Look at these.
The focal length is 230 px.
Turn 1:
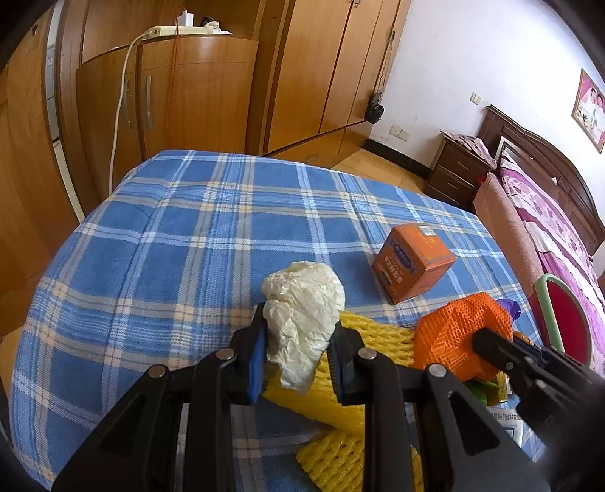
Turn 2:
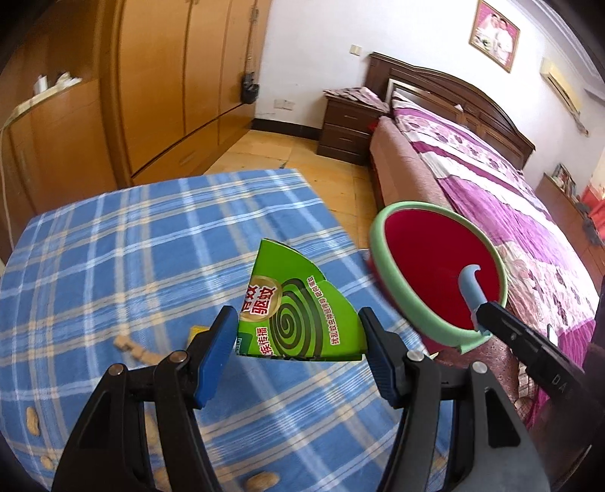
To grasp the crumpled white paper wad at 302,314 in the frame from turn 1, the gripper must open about 3 cm.
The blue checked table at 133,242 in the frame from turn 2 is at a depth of 23 cm.
